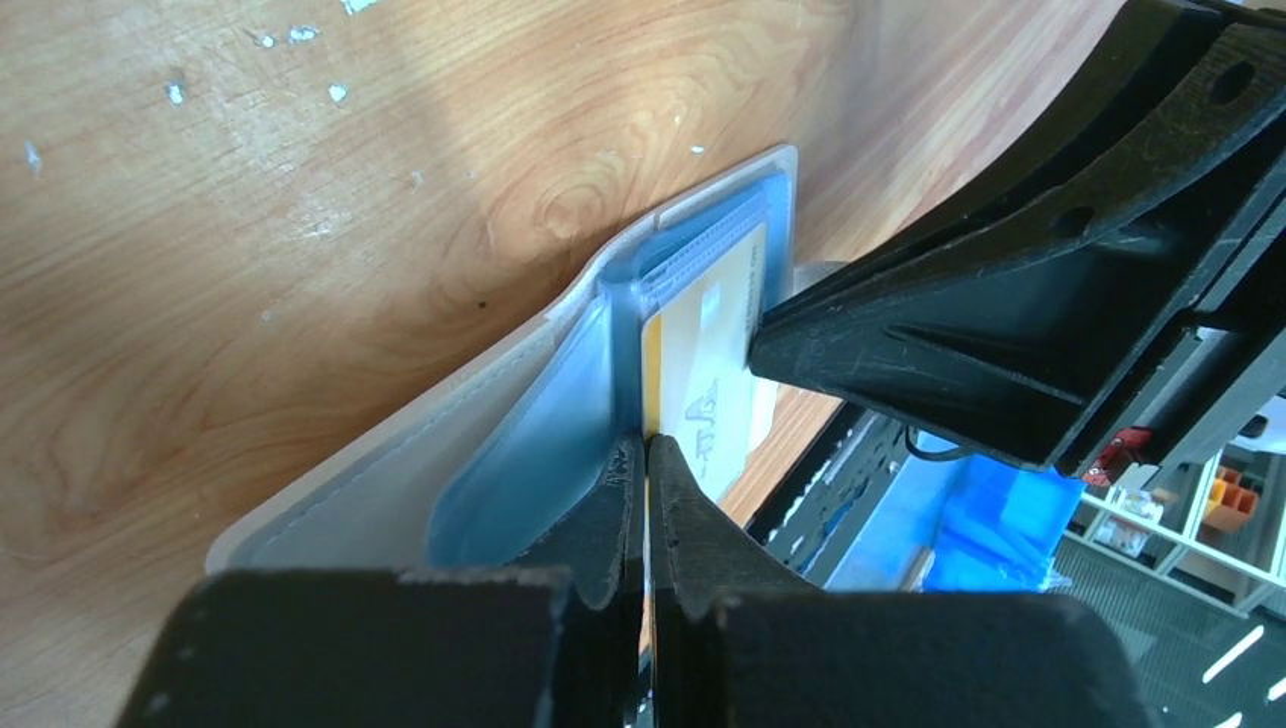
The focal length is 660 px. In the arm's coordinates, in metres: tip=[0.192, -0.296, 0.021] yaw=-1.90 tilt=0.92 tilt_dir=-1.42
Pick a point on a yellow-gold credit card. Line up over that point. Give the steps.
Yellow-gold credit card: pixel (698, 382)
Spot straight below the gripper: (602, 423)
Offset right in the image ≈ 0.022 m
Offset up in the image ≈ 0.006 m
Image right, in the arm's axes = (cos(yaw), sin(yaw)) = (cos(-1.90), sin(-1.90)) = (-0.323, -0.946)
Image up, in the arm's axes = (-sin(yaw), cos(yaw)) = (0.946, -0.323)
Move = offset right × image right + offset up × image up = 0.022 × (-0.323, -0.946) + 0.006 × (0.946, -0.323) = (-0.001, -0.023) m
Goal = tip + move = (0.192, -0.296) + (-0.001, -0.023) = (0.191, -0.319) m
Distance to move = √((-0.001)² + (-0.023)²) = 0.023 m
Lined up already (within 0.02 m)? 0.023 ≥ 0.02, so no
